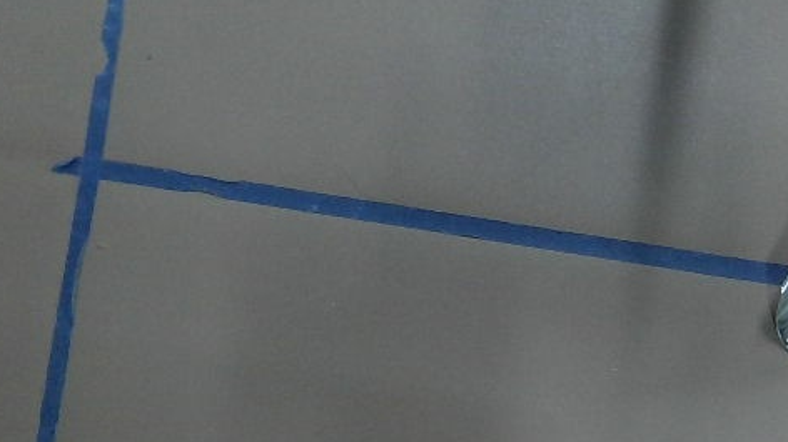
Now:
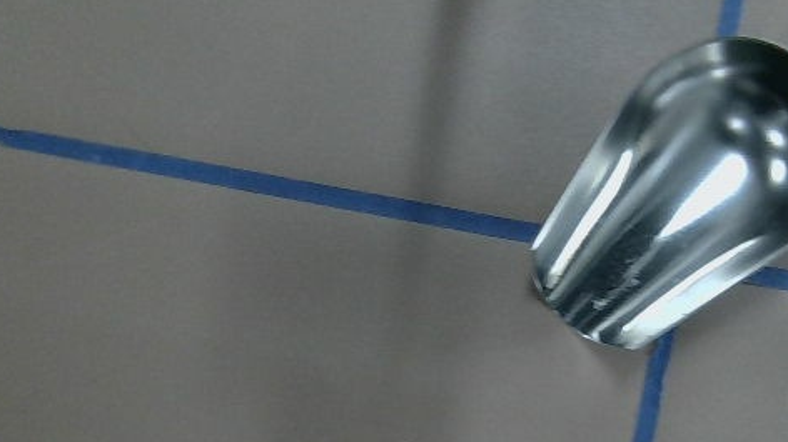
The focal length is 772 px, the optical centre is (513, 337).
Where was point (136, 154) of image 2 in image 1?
[355, 203]
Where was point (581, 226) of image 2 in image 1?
out of view
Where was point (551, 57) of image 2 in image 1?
[779, 93]
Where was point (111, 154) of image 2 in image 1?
[329, 204]
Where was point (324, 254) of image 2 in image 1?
[550, 300]
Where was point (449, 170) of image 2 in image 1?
[677, 212]
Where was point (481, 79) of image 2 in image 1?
[707, 117]
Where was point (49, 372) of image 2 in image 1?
[271, 427]
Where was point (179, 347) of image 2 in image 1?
[404, 398]
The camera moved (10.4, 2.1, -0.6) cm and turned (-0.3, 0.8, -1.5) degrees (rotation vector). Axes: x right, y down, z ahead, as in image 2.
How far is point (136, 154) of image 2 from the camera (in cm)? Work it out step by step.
Match in image 1: (355, 203)
Lens distortion: small
Corrected for the turn = (355, 203) rotated by (0.3, -0.8, 1.5) degrees = (347, 194)
Disparity in x = 347 - 136 = 211 px
Pixels from centre = 347 - 513 = -166 px
Depth = (focal length * move right - pixels from centre * move ahead) / disparity = (772 * 10.4 - (-166) * (-0.6)) / 211 = (8028.8 - 99.6) / 211 = 7929.2 / 211 = 37.6 cm
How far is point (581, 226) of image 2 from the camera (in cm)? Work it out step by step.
Match in image 1: out of view, so can't triangulate
Depth by eye ~ 34.9 cm
